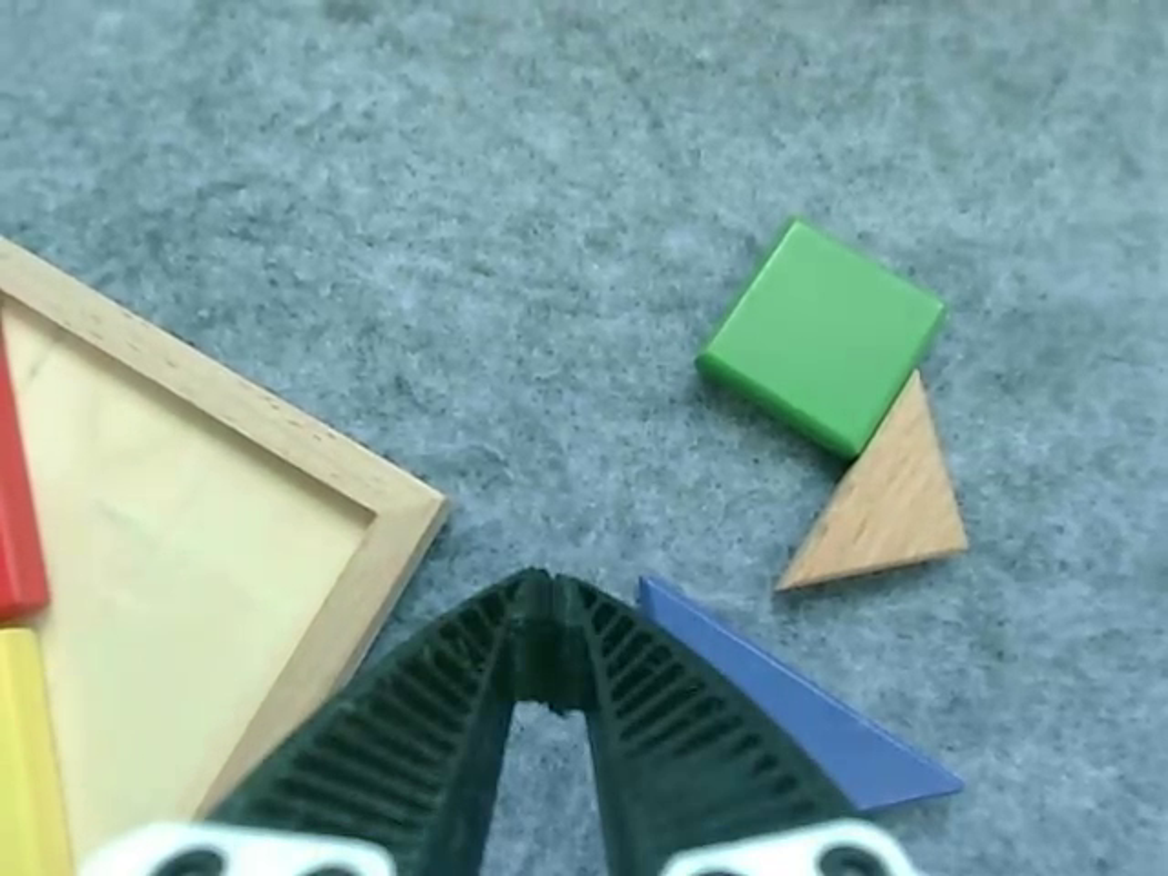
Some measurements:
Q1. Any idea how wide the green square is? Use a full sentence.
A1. The green square is approximately 3.4 cm in width.

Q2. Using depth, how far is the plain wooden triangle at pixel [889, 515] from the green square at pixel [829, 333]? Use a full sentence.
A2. Going straight from the plain wooden triangle at pixel [889, 515] to the green square at pixel [829, 333] covers 3.6 cm.

